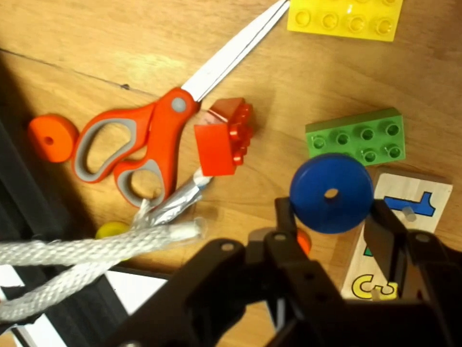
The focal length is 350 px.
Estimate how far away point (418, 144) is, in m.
0.257
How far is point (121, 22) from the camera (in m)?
0.239
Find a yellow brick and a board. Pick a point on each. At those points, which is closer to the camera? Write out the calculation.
Yellow brick: at (342, 22), depth ≈ 20.9 cm
Board: at (419, 185), depth ≈ 25.7 cm
Depths: 20.9 < 25.7
Answer: yellow brick
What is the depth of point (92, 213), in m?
0.309
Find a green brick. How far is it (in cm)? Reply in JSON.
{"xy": [355, 135], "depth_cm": 23.9}
